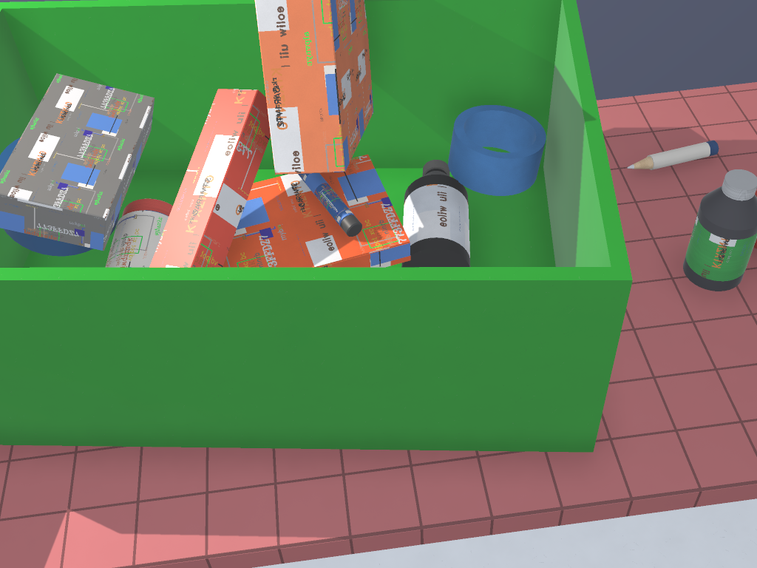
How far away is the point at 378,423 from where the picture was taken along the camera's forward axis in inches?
30.50

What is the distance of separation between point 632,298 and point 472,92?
11.05 inches

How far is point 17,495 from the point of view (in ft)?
2.594

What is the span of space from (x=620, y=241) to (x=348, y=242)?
9.26 inches

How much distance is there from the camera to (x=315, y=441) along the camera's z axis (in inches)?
31.46

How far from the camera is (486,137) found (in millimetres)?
994

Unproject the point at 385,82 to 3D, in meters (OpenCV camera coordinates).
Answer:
(0.008, -0.219, 0.979)

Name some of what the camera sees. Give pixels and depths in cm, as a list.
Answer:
- box [216, 182]: 74.0 cm
- bottle [437, 219]: 90.1 cm

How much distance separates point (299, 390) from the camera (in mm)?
745

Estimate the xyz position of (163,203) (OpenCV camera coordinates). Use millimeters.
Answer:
(-212, -79, 885)

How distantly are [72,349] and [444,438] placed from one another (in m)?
0.320

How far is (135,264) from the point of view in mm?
831

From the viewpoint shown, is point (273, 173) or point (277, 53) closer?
point (277, 53)

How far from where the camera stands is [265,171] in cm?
107.4

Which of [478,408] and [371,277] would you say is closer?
[371,277]

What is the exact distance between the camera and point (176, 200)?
754 millimetres

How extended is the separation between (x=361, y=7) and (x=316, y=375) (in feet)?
1.242

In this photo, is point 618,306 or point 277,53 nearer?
point 618,306
